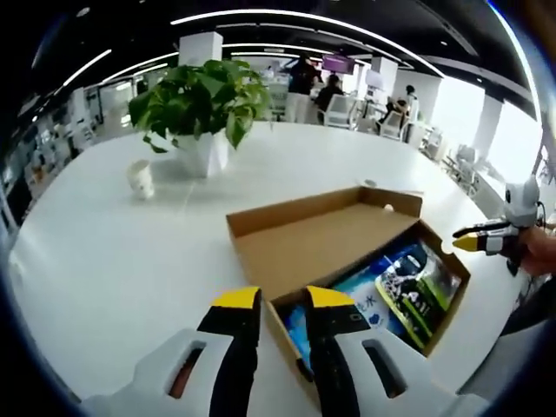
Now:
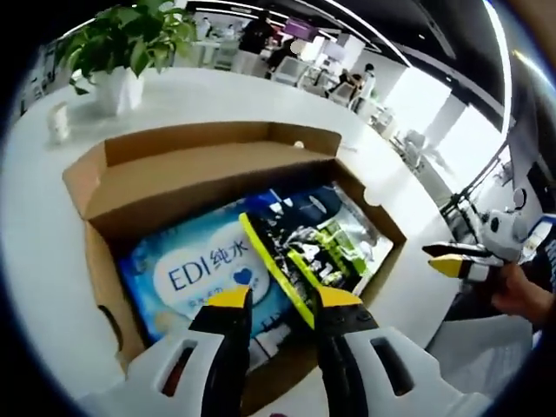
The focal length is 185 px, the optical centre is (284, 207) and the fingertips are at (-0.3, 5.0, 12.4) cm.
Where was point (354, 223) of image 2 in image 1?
[436, 269]
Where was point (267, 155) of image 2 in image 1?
[371, 226]
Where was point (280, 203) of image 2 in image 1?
[392, 266]
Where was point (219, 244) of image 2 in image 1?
[357, 300]
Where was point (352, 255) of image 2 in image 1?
[436, 294]
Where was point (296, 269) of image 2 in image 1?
[407, 309]
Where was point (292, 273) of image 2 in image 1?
[405, 312]
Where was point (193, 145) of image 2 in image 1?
[304, 217]
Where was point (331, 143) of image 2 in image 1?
[415, 206]
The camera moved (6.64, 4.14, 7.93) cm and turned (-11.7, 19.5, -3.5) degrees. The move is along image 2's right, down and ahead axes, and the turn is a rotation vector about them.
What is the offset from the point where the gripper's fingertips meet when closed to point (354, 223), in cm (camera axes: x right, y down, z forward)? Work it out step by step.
In image 1: (436, 269)
Lens distortion: too large to triangulate
Depth ≈ 20.3 cm
Right of the camera ≈ 8.2 cm
Down from the camera ≈ 1.8 cm
From the fingertips = (right, down, depth) − fingertips = (8.2, 1.8, 20.3) − (-0.3, 5.0, 12.4) = (8.5, -3.2, 7.9) cm
Between the fingers? no
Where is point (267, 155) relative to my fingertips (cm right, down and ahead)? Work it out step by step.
In image 1: (371, 226)
Lens distortion: too large to triangulate
Depth ≈ 22.2 cm
Right of the camera ≈ -2.1 cm
Down from the camera ≈ -6.4 cm
From the fingertips = (right, down, depth) − fingertips = (-2.1, -6.4, 22.2) − (-0.3, 5.0, 12.4) = (-1.8, -11.4, 9.8) cm
Between the fingers? no
